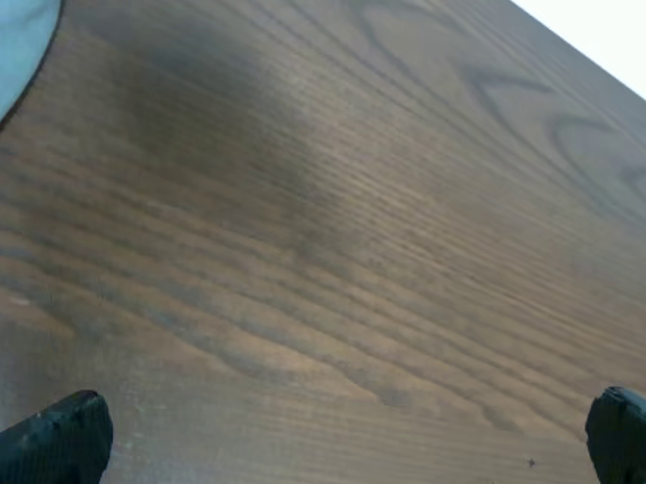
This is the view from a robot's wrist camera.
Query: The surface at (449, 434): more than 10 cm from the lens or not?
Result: yes
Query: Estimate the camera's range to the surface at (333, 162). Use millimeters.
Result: It's roughly 312 mm from the lens.
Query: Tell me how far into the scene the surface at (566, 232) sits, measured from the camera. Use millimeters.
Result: Approximately 407 mm.
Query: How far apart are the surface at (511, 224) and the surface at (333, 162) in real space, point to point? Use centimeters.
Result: Somewhere around 15.6 cm.
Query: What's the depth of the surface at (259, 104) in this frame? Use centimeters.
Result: That's 29.5 cm.
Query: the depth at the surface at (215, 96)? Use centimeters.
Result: I'd say 28.3 cm.
